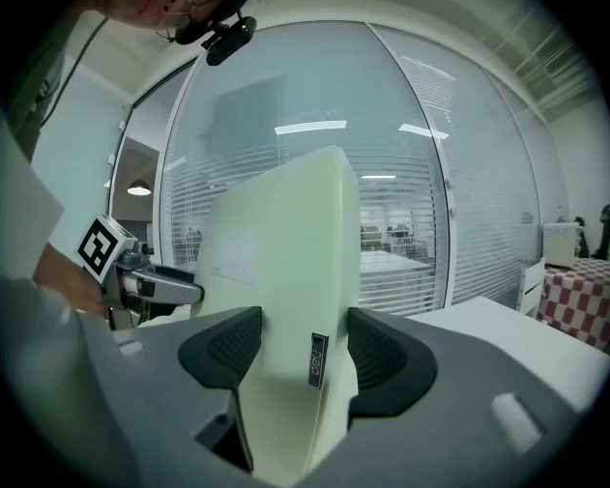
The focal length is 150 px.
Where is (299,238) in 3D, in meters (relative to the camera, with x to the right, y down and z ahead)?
(-0.004, -0.004, 0.092)

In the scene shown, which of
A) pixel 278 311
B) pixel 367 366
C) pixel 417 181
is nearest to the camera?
pixel 367 366

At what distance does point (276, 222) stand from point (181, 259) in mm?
599

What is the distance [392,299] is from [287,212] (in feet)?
1.488

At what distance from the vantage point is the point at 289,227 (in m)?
0.096

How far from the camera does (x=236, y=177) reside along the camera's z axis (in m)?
0.426

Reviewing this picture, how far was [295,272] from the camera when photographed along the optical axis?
90 millimetres

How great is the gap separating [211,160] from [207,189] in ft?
0.361

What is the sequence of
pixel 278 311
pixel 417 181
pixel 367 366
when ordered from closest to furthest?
pixel 367 366 < pixel 278 311 < pixel 417 181

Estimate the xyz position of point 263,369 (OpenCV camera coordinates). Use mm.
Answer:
(-32, 98, 92)

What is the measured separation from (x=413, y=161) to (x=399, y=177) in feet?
0.263

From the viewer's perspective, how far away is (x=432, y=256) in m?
0.375

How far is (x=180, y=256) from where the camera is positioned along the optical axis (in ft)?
1.543

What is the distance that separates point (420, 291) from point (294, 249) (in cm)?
49.8

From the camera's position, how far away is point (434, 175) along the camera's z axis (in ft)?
1.143

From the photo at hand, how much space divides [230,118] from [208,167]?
0.212m

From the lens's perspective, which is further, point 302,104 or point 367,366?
point 302,104

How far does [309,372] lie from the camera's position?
0.073 metres

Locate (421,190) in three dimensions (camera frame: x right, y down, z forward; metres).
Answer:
(0.363, -0.162, 0.363)

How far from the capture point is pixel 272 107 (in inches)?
15.37

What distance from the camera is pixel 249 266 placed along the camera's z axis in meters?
0.109

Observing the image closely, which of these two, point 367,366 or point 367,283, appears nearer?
point 367,366

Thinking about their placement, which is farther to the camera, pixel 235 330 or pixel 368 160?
pixel 368 160
